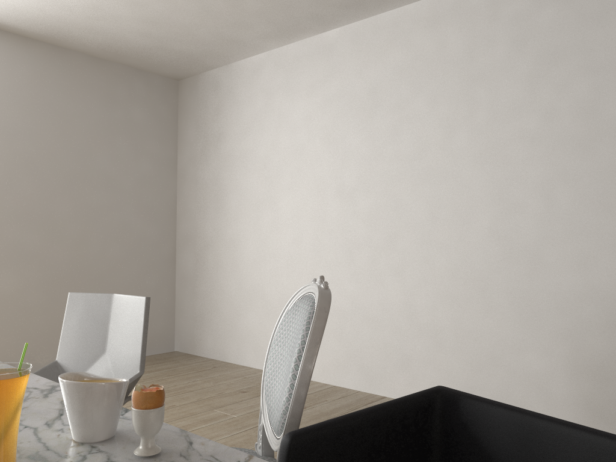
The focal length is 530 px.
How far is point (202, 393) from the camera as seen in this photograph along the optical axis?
130 inches

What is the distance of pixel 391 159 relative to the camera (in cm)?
326

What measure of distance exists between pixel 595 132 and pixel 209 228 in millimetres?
2901

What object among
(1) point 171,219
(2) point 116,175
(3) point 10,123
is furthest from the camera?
(1) point 171,219

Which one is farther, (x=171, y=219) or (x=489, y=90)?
(x=171, y=219)

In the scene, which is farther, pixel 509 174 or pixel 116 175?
pixel 116 175

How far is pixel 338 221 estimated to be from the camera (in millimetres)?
3517

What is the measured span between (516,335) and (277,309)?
5.59 ft

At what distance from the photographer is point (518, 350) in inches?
108

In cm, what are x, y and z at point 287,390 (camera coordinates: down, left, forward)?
(34, 4, 113)

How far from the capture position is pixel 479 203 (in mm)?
2894

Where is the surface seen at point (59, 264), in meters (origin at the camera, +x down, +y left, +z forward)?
(0.25, 1.82, 3.90)

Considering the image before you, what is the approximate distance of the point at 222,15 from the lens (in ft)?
11.1

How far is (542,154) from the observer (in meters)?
2.68

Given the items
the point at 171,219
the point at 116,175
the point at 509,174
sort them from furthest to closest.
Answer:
the point at 171,219, the point at 116,175, the point at 509,174

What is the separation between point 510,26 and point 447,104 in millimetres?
507

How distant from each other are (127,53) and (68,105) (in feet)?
1.94

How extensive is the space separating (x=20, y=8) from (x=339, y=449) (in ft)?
11.3

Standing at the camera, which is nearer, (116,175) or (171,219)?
(116,175)

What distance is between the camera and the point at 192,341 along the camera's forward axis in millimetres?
4487

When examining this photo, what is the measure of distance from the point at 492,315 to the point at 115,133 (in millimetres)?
3144

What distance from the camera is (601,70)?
2522 millimetres

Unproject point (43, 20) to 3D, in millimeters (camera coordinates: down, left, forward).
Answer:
(-1373, 1730, 3484)
